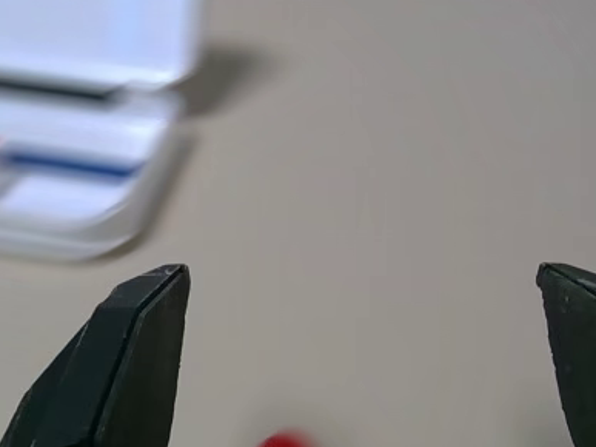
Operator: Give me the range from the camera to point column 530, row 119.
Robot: 11.7 inches
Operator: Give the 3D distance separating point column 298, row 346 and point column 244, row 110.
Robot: 5.5 inches
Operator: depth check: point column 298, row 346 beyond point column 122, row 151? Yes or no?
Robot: no
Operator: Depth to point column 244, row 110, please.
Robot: 11.7 inches
